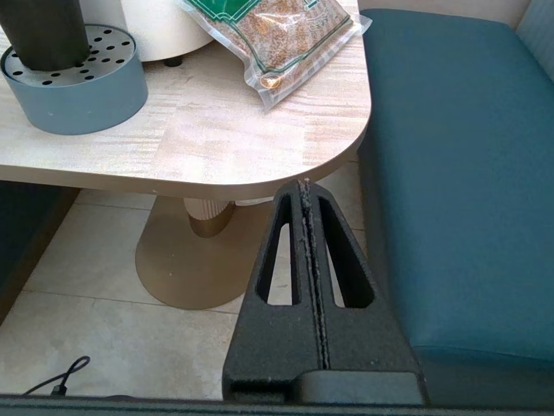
The image puts the black cup @ x=41, y=31 at a depth of 29.1 cm.
The distance between the camera and the green snack bag @ x=277, y=40 comes out to 37.0 cm.
From the black cup @ x=41, y=31 to point x=250, y=184 it is 20.8 cm.
Point x=211, y=227 is at a depth of 114.8 cm.
